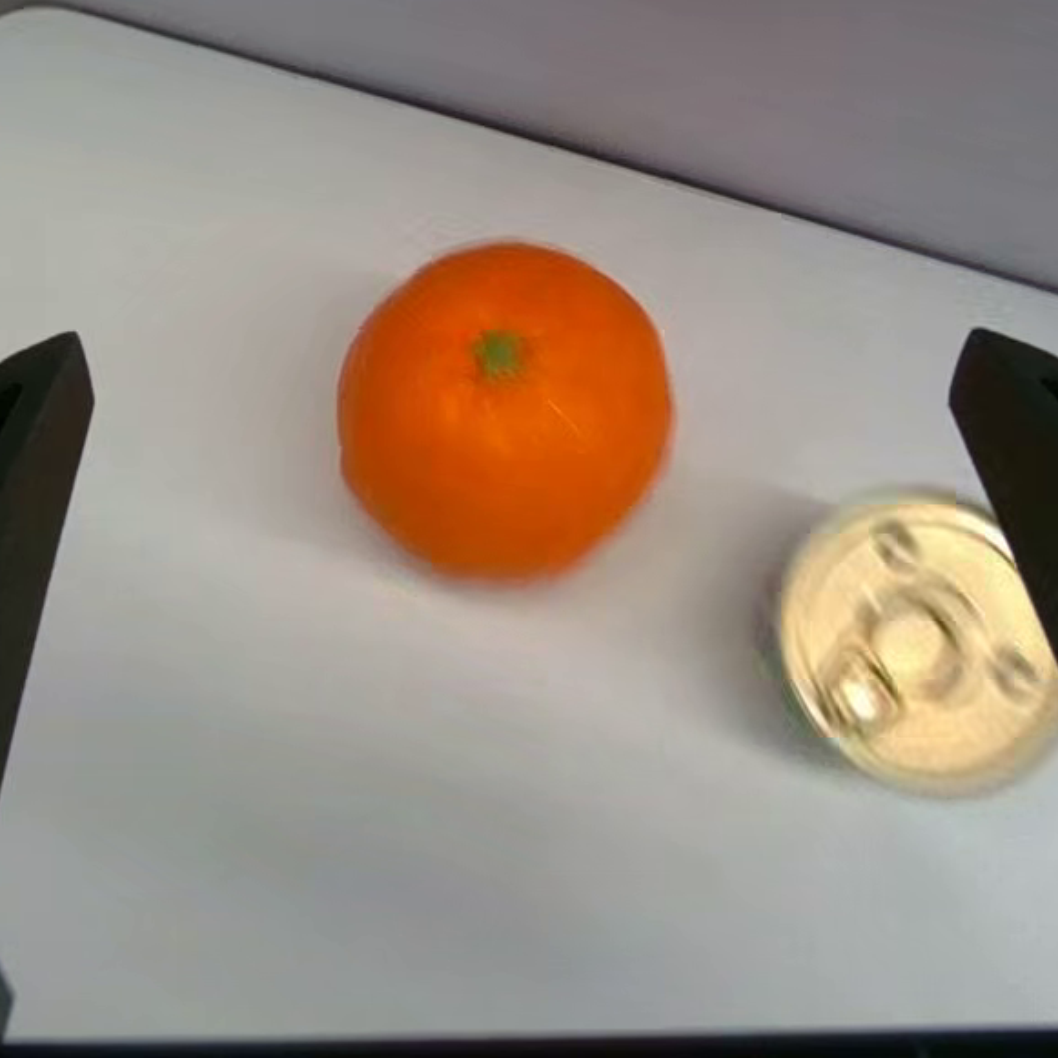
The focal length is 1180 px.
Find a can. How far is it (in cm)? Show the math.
Position in the image: (922, 645)
Edge pixels: (852, 505), (967, 791)
Size in pixels = √((967 - 852)² + (791 - 505)²) = 308 px
Actual size ≈ 6.6 cm
Depth = focal length × actual size / size in pixels = 1180 × 6.6 / 308 = 25.3 cm
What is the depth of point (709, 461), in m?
0.307
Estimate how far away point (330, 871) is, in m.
0.283
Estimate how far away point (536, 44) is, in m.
0.289
